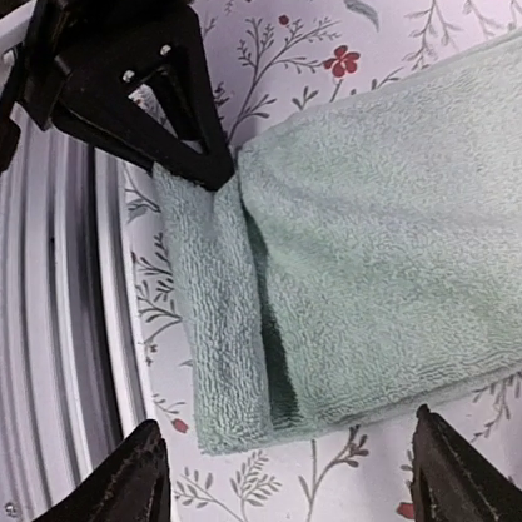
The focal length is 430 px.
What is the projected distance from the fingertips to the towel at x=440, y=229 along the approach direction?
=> 68 mm
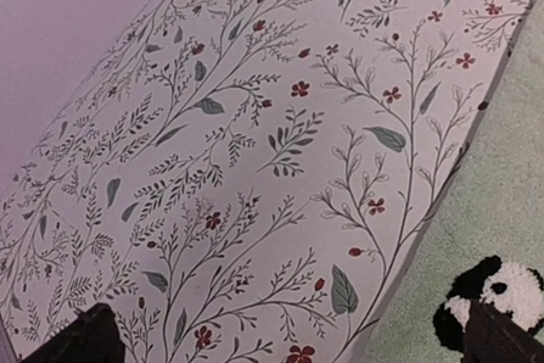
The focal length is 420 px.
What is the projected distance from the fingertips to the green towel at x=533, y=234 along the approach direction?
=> 99 mm
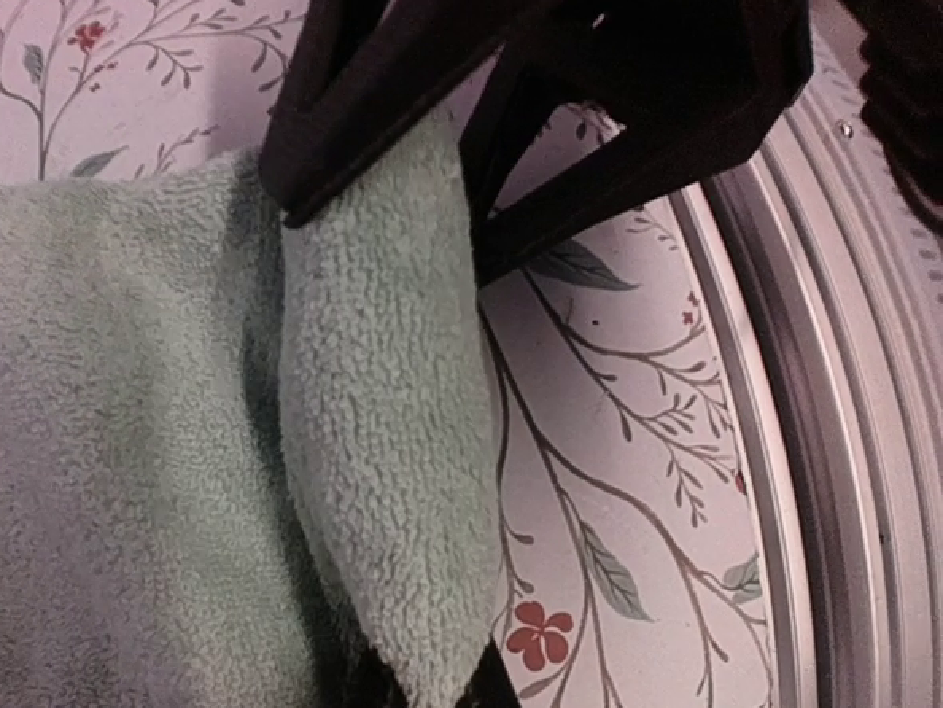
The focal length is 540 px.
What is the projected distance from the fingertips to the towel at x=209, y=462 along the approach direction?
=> 19 mm
